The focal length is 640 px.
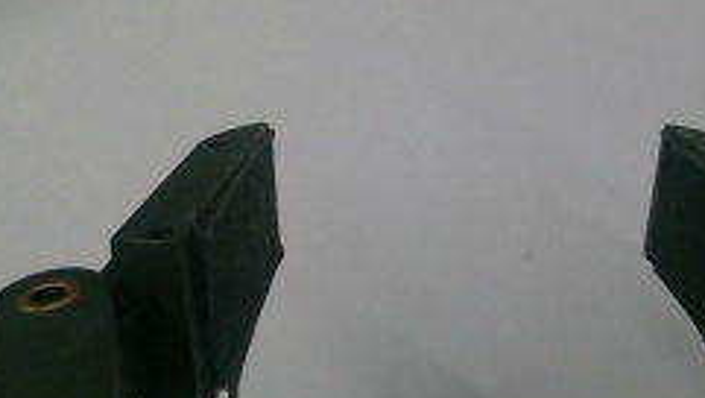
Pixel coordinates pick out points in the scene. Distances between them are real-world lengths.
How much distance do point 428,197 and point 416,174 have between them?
0.010 meters

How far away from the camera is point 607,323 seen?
0.468 ft

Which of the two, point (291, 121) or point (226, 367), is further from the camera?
point (291, 121)

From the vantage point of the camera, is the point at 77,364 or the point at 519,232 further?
the point at 519,232

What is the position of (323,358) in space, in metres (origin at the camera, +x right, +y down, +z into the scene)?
(-0.006, 0.037, 0.154)

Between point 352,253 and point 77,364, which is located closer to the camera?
point 77,364

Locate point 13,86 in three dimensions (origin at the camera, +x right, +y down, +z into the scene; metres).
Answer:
(-0.133, -0.045, 0.263)

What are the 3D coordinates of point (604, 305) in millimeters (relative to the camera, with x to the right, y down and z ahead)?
(59, 25, 145)

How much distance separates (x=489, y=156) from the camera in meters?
0.184

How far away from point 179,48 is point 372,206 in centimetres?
12.3

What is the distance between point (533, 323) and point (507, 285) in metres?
0.012

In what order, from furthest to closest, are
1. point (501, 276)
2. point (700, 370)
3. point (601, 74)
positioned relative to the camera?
1. point (601, 74)
2. point (501, 276)
3. point (700, 370)

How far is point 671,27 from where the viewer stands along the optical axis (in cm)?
20.5

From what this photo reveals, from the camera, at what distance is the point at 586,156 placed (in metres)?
0.176

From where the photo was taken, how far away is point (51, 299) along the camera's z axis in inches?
2.86

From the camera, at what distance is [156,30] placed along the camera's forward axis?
270mm

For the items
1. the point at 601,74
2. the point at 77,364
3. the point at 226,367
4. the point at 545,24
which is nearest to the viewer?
the point at 77,364

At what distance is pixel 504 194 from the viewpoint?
17.3 centimetres

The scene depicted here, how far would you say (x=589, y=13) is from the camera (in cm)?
21.9

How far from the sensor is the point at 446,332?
151mm

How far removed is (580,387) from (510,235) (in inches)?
1.70

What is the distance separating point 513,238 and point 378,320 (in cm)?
4.1

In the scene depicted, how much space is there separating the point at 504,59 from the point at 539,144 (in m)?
0.043
